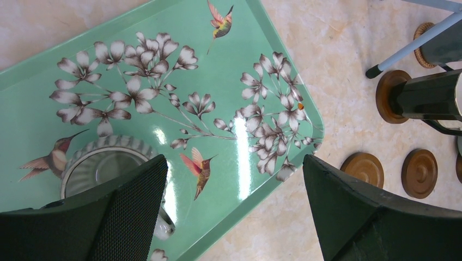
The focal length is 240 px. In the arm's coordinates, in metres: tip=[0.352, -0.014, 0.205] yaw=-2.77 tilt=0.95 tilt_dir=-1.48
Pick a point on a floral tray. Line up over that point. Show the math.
Floral tray: pixel (177, 77)
Going straight down, the gripper lands at: (186, 148)
Error right in the picture ≈ -0.015 m
Error up in the picture ≈ 0.095 m
Picture right, in the arm's axes = (cos(yaw), sin(yaw)) = (cos(-2.77), sin(-2.77)) = (-0.932, -0.363)
Picture up, in the arm's axes = (-sin(yaw), cos(yaw)) = (0.363, -0.932)
Move = error right × picture right + error up × picture up = -0.015 × (-0.932, -0.363) + 0.095 × (0.363, -0.932) = (0.048, -0.083) m
New position = tip + move = (0.352, -0.014) + (0.048, -0.083) = (0.400, -0.097) m
Distance to move = √(0.048² + (-0.083)²) = 0.096 m
Already lined up (within 0.02 m)? 0.096 ≥ 0.02, so no
